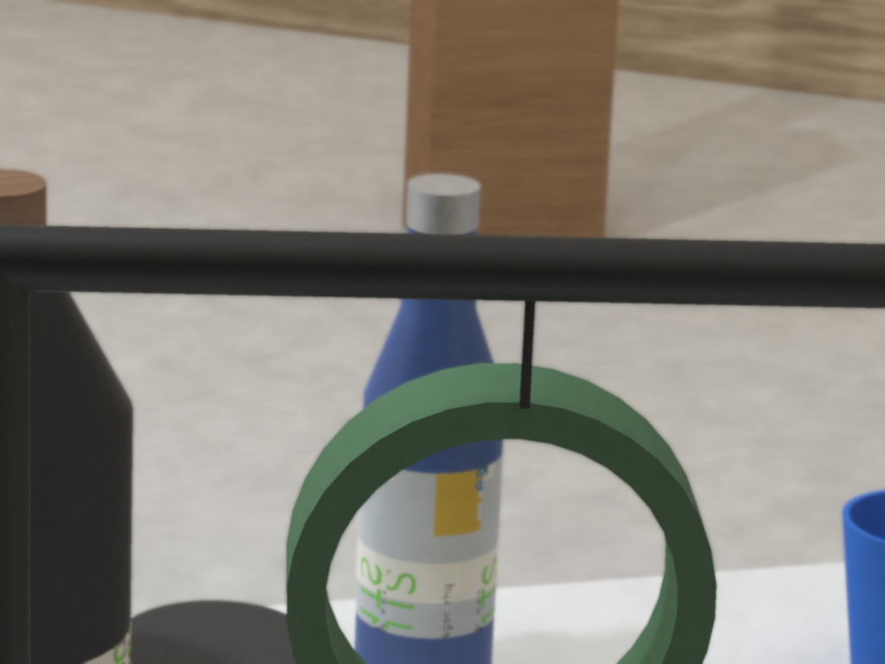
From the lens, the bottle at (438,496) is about 139 centimeters away.
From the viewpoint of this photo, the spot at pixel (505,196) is 402 centimeters away.
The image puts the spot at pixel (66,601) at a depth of 110 centimeters.
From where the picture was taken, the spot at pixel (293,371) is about 363 centimeters away.
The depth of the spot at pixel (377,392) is 139 centimeters.
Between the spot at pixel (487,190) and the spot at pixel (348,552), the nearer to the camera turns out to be the spot at pixel (348,552).
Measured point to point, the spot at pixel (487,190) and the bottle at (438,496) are 263 centimeters apart.
